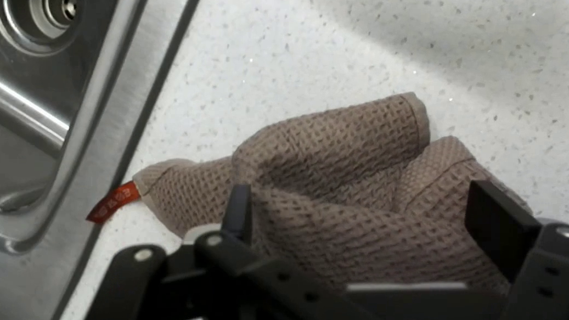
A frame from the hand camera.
Quick check: how far is the surface at (404, 41) from the surface at (73, 67)? Answer in a sentence.
The distance separating the surface at (404, 41) and the surface at (73, 67) is roughly 342 millimetres.
Quick check: how far is the surface at (546, 124) from the surface at (87, 280)? Answer in a sentence.
The distance separating the surface at (546, 124) and the surface at (87, 280) is roughly 304 millimetres.
Quick check: how far is the surface at (151, 137) from the surface at (167, 245)? Answer in a sentence.
The distance separating the surface at (151, 137) and the surface at (167, 245) is roughly 72 millimetres.
Checking: how far is the surface at (73, 67) from my camera right now? Answer in a sentence.
In camera coordinates, the surface at (73, 67) has a depth of 406 millimetres.
The surface at (87, 280) is how far from the camera? Answer in a sentence.
The surface at (87, 280) appears at a camera distance of 288 millimetres.
is the surface at (546, 124) nearer to camera compared to the surface at (167, 245)
Answer yes or no.
yes
